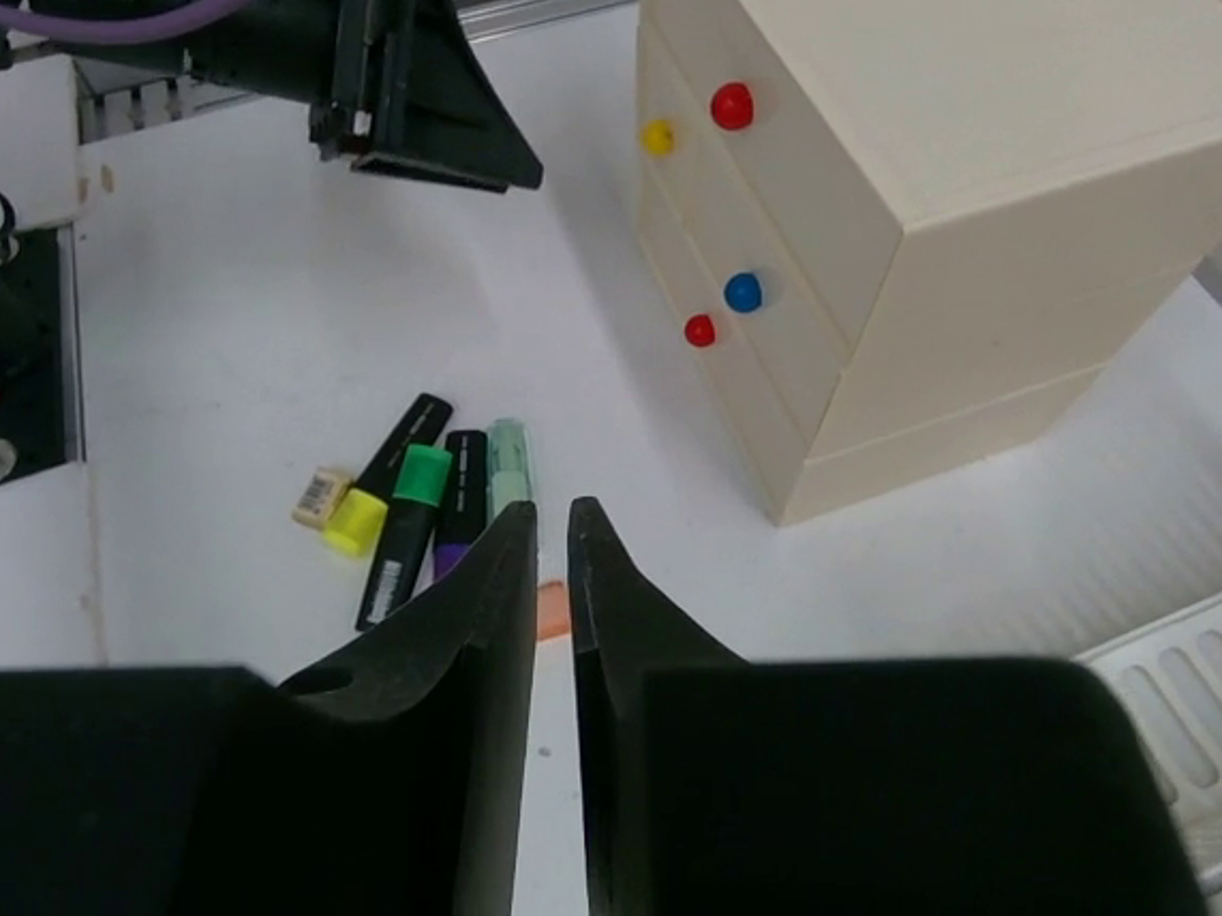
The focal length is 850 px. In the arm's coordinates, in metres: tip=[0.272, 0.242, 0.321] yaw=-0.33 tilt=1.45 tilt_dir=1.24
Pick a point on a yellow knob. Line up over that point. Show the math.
Yellow knob: at (658, 135)
Spot straight below the gripper: (577, 791)
Offset right in the picture ≈ 0.044 m
Offset up in the picture ≈ 0.297 m
Picture right, in the arm's axes = (cos(yaw), sin(yaw)) = (cos(-0.33), sin(-0.33)) = (0.946, -0.324)
Picture up, in the arm's axes = (-sin(yaw), cos(yaw)) = (0.324, 0.946)
Move = offset right · picture right + offset up · picture up = 0.044 · (0.946, -0.324) + 0.297 · (0.324, 0.946) = (0.138, 0.267) m
Goal = tip + move = (0.272, 0.242) + (0.138, 0.267) = (0.410, 0.509) m
Distance to move = √(0.138² + 0.267²) = 0.301 m
Already lined up (within 0.02 m)? 0.301 ≥ 0.02, so no
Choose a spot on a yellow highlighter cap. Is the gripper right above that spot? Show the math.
Yellow highlighter cap: at (354, 529)
Spot straight below the gripper: (577, 791)
Offset right in the picture ≈ -0.121 m
Offset up in the picture ≈ 0.129 m
Picture right, in the arm's axes = (cos(yaw), sin(yaw)) = (cos(-0.33), sin(-0.33)) = (0.946, -0.324)
Picture up, in the arm's axes = (-sin(yaw), cos(yaw)) = (0.324, 0.946)
Move = offset right · picture right + offset up · picture up = -0.121 · (0.946, -0.324) + 0.129 · (0.324, 0.946) = (-0.073, 0.161) m
Goal = tip + move = (0.272, 0.242) + (-0.073, 0.161) = (0.199, 0.403) m
Distance to move = √((-0.073)² + 0.161²) = 0.177 m
Lined up (within 0.02 m)? 0.177 ≥ 0.02, so no
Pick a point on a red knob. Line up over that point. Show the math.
Red knob: at (735, 108)
Spot straight below the gripper: (577, 791)
Offset right in the picture ≈ 0.066 m
Offset up in the picture ≈ 0.221 m
Picture right, in the arm's axes = (cos(yaw), sin(yaw)) = (cos(-0.33), sin(-0.33)) = (0.946, -0.324)
Picture up, in the arm's axes = (-sin(yaw), cos(yaw)) = (0.324, 0.946)
Move = offset right · picture right + offset up · picture up = 0.066 · (0.946, -0.324) + 0.221 · (0.324, 0.946) = (0.134, 0.188) m
Goal = tip + move = (0.272, 0.242) + (0.134, 0.188) = (0.406, 0.430) m
Distance to move = √(0.134² + 0.188²) = 0.231 m
Already lined up (within 0.02 m)? 0.231 ≥ 0.02, so no
